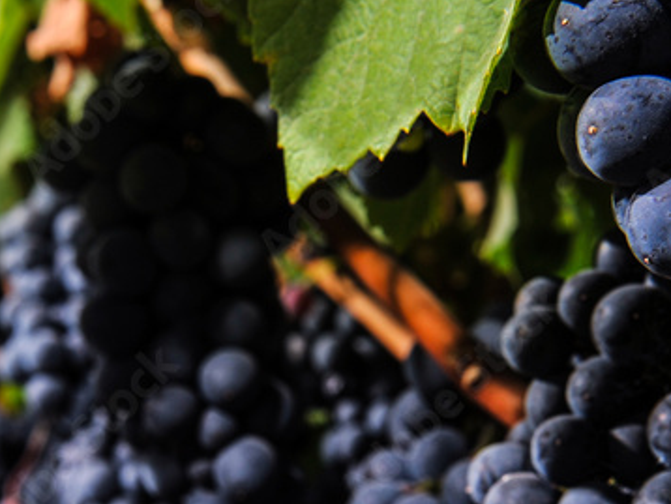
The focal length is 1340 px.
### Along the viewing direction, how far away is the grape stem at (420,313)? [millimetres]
237 mm

